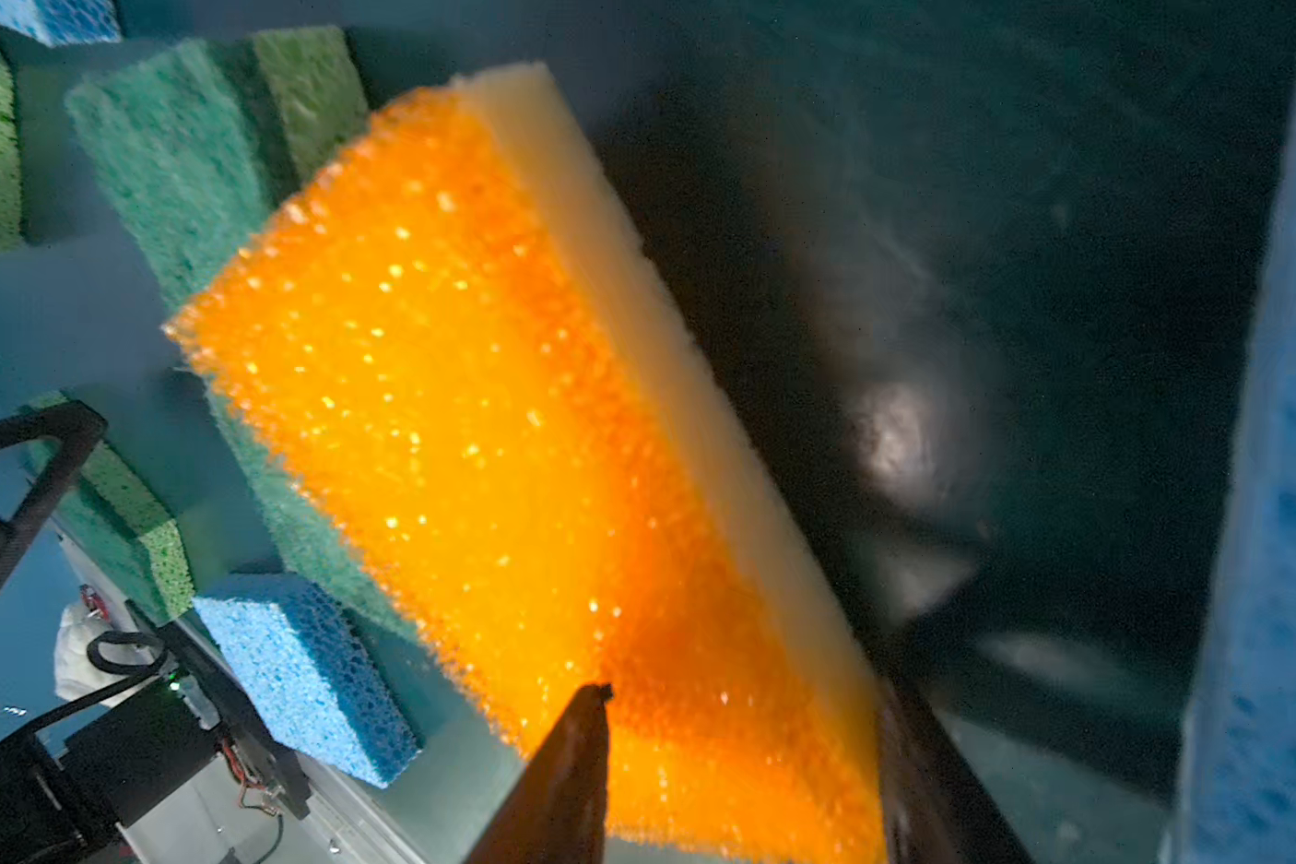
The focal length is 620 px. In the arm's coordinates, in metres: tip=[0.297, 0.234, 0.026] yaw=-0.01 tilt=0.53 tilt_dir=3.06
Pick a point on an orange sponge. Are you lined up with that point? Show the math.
Orange sponge: pixel (440, 337)
Where the gripper would land: (728, 731)
Error right in the picture ≈ -0.037 m
Error up in the picture ≈ 0.057 m
Picture right, in the arm's axes = (cos(yaw), sin(yaw)) = (cos(-0.01), sin(-0.01)) = (1.000, -0.010)
Picture up, in the arm's axes = (-sin(yaw), cos(yaw)) = (0.010, 1.000)
Move = error right × picture right + error up × picture up = -0.037 × (1.000, -0.010) + 0.057 × (0.010, 1.000) = (-0.036, 0.057) m
New position = tip + move = (0.297, 0.234) + (-0.036, 0.057) = (0.261, 0.291) m
Length of the move = √((-0.036)² + 0.057²) = 0.067 m
Lined up (within 0.02 m)? 0.067 ≥ 0.02, so no
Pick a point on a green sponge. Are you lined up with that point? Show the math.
Green sponge: pixel (113, 516)
Where the gripper would land: (728, 731)
Error right in the picture ≈ -0.346 m
Error up in the picture ≈ -0.098 m (as if seen from straight overhead; perspective puts the point's pixel above the landing spot)
Picture right, in the arm's axes = (cos(yaw), sin(yaw)) = (cos(-0.01), sin(-0.01)) = (1.000, -0.010)
Picture up, in the arm's axes = (-sin(yaw), cos(yaw)) = (0.010, 1.000)
Move = error right × picture right + error up × picture up = -0.346 × (1.000, -0.010) + (-0.098) × (0.010, 1.000) = (-0.347, -0.095) m
New position = tip + move = (0.297, 0.234) + (-0.347, -0.095) = (-0.050, 0.139) m
Length of the move = √((-0.347)² + (-0.095)²) = 0.360 m
Lined up (within 0.02 m)? 0.360 ≥ 0.02, so no
